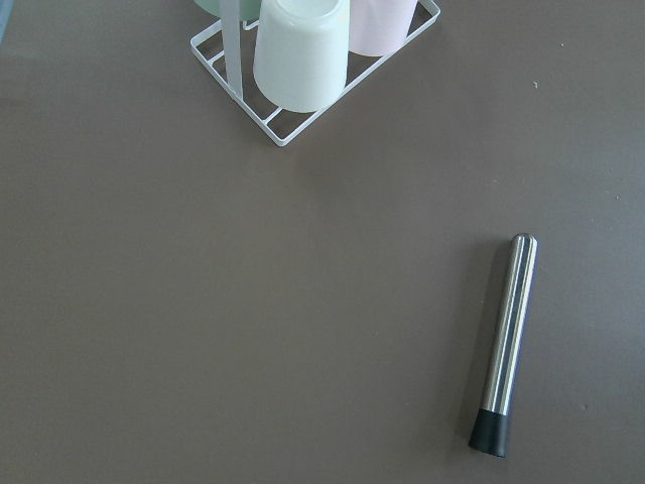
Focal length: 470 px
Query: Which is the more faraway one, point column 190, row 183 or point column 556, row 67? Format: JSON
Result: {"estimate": "point column 556, row 67"}
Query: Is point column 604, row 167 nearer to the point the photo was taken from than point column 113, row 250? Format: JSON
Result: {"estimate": false}
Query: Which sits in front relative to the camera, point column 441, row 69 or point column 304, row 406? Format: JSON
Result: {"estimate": "point column 304, row 406"}
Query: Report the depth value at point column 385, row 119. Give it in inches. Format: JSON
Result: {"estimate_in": 18.8}
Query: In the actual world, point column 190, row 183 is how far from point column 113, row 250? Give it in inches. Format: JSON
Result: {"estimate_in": 3.6}
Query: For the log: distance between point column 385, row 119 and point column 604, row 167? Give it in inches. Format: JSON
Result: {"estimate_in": 9.6}
